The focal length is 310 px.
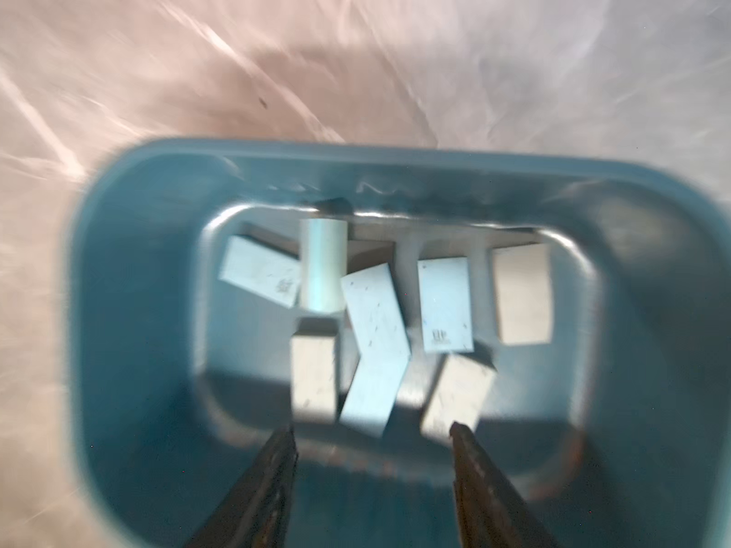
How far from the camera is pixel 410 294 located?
0.547 ft

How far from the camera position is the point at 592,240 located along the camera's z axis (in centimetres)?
13.7

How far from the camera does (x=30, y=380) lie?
223 millimetres

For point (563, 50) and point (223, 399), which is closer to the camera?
point (563, 50)

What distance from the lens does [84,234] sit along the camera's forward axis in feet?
0.413

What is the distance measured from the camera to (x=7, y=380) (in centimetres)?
22.6

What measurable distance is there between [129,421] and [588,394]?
227 millimetres

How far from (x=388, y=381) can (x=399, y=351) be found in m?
0.022

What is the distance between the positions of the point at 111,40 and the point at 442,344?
25.4 centimetres

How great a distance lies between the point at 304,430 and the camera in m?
0.186

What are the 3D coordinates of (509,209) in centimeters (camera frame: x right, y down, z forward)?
(6.6, -2.7, 13.8)

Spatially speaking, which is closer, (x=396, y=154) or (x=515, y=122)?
(x=396, y=154)

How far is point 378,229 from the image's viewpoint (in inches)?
6.47

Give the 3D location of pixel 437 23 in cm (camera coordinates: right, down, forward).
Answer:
(3.7, -11.9, 15.3)

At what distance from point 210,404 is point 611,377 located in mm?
218

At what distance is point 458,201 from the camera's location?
0.453ft

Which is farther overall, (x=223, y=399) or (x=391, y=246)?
(x=223, y=399)

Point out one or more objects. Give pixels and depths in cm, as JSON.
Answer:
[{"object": "storage box", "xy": [134, 308], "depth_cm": 15.3}, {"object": "boxed erasers", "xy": [445, 304], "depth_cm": 15.4}]
